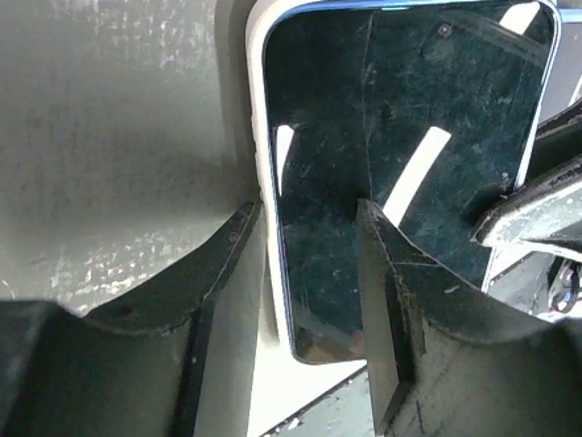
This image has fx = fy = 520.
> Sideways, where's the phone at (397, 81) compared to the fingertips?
Right 2.1 cm
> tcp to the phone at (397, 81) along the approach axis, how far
About 1.2 cm
